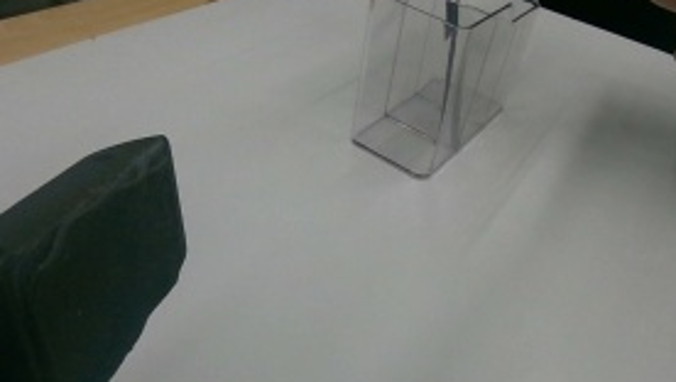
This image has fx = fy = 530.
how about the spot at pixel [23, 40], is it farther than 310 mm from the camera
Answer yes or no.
yes
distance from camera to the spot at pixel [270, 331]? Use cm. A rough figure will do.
24
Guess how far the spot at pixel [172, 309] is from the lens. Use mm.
246
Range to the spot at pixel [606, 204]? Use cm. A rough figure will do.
33
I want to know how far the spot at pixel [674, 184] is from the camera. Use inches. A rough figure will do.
14
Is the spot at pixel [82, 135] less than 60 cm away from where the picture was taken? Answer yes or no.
yes
